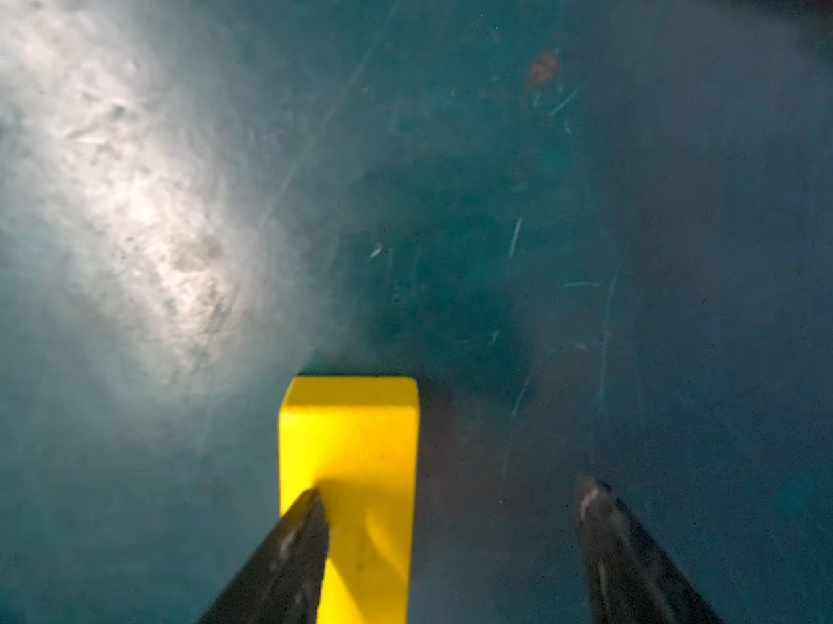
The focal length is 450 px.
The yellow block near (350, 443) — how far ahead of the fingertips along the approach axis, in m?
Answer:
0.008 m.
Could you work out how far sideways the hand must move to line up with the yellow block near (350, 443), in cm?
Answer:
Left: 2.4 cm.
